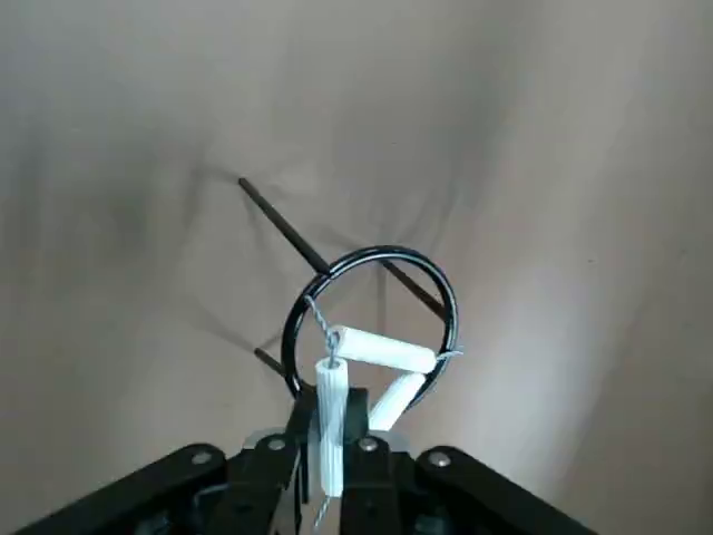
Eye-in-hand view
Depth of the surface at 23,441 from the viewer?
A) 493 millimeters
B) 253 millimeters
Answer: B
What is the distance between the surface at 23,441 and the surface at 93,46, measured point to point?
A) 124 millimeters
B) 227 millimeters
C) 68 millimeters
D) 414 millimeters
Answer: B
Any idea how far the surface at 49,232 is from the surface at 442,38?
A) 469 millimeters
B) 813 millimeters
C) 271 millimeters
D) 1410 millimeters
Answer: C
Can you tell how far the surface at 93,46 is from the camera?
A) 216 millimeters
B) 443 millimeters
Answer: A
Determine the distance from the surface at 428,244 to the surface at 587,369.
A) 2460 millimeters
B) 562 millimeters
C) 1176 millimeters
D) 269 millimeters
Answer: D
Is the surface at 428,244 less than 800 millimeters out from the lens?
A) No
B) Yes
Answer: B
